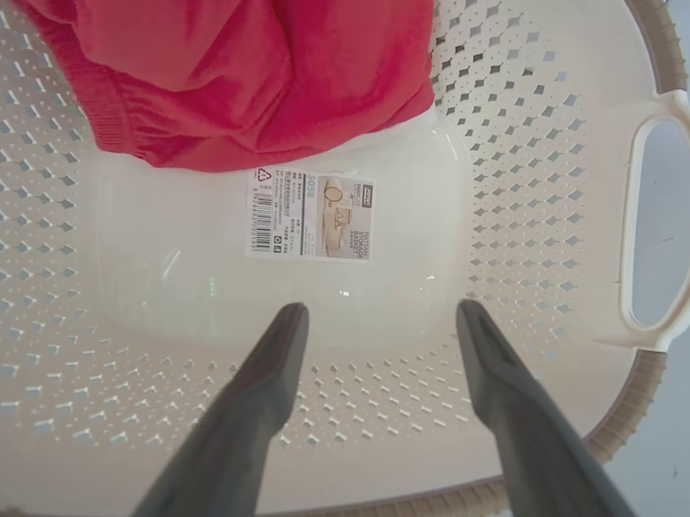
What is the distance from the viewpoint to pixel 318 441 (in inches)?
5.73

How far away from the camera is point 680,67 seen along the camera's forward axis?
12.8 cm

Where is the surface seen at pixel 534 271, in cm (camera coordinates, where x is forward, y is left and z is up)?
(17.6, -8.9, -0.6)

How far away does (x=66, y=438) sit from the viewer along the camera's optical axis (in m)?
0.132

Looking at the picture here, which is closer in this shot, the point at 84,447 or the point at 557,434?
the point at 557,434

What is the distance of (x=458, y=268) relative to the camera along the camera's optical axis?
216mm

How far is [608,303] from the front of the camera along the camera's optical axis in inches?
5.72

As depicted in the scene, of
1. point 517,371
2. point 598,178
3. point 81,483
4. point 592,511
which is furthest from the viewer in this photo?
point 598,178

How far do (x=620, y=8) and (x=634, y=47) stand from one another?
0.016m

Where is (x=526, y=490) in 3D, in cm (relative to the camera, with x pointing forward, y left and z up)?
(5.8, -2.9, -3.8)

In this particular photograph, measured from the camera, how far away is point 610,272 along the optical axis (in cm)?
14.7

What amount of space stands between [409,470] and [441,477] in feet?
0.037

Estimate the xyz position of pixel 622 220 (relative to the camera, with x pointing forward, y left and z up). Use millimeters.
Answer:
(147, -112, 15)

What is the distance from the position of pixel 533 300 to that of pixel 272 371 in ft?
0.450

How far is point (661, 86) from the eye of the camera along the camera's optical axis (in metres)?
0.135

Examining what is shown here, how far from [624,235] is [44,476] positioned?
0.215 metres

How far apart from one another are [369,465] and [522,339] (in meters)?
0.089

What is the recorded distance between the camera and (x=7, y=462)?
11.6cm

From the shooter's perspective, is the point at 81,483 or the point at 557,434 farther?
the point at 81,483

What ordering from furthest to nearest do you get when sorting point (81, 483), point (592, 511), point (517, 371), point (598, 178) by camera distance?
1. point (598, 178)
2. point (81, 483)
3. point (517, 371)
4. point (592, 511)

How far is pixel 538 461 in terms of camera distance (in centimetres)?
5.8

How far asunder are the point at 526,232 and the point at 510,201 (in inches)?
0.79
